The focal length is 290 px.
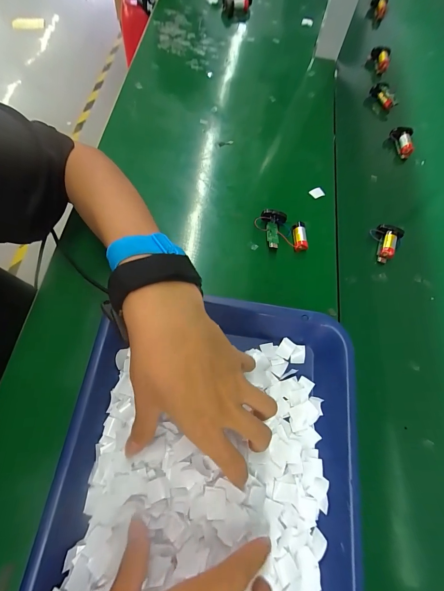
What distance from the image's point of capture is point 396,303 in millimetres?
706

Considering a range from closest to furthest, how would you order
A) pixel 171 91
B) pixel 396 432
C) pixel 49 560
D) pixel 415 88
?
1. pixel 49 560
2. pixel 171 91
3. pixel 415 88
4. pixel 396 432

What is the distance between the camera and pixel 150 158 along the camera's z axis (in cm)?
38.8

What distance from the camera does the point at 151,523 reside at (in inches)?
9.01

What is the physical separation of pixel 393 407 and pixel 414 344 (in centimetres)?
16.9

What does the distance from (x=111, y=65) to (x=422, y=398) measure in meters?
2.194

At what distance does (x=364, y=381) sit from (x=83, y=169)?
2.592 feet

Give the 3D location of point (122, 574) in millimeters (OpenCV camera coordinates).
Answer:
(-64, 180, 184)

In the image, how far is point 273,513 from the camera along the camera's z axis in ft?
0.809

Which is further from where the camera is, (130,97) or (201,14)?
(201,14)

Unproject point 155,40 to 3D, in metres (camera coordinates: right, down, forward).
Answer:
(-0.115, -0.444, 0.497)

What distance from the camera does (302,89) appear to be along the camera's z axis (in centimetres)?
50.2

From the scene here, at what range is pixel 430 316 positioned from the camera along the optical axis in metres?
0.683

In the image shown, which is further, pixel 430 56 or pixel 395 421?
pixel 395 421

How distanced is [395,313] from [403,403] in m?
0.229

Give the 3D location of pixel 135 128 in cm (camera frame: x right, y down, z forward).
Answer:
(-12.0, -23.2, 39.7)

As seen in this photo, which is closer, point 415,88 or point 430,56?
point 415,88

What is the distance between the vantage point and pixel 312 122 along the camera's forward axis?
498 millimetres

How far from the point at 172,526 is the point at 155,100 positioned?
532mm

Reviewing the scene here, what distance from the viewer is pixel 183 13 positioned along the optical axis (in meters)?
0.529

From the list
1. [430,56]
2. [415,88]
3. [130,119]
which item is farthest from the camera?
[430,56]

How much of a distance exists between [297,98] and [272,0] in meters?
0.292

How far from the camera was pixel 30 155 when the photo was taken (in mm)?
229
